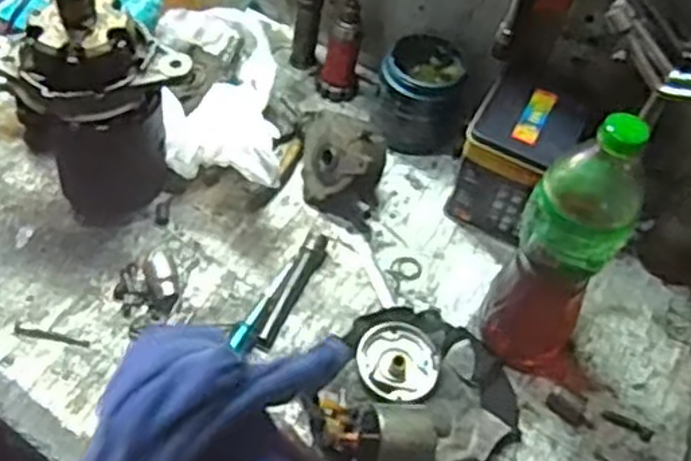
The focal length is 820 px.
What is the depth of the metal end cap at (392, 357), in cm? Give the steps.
Endpoints: (355, 361), (440, 361)
Actual size ≈ 7.7 cm
Apparent size = 440 - 355 = 85 px
Distance from the camera = focal length × actual size / apparent size = 820 × 7.7 / 85 = 74.3 cm
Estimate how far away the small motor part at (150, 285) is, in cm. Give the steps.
Endpoints: (154, 249), (154, 320)
Actual size ≈ 6.6 cm
Apparent size = 320 - 249 = 71 px
Distance from the camera = focal length × actual size / apparent size = 820 × 6.6 / 71 = 76.2 cm
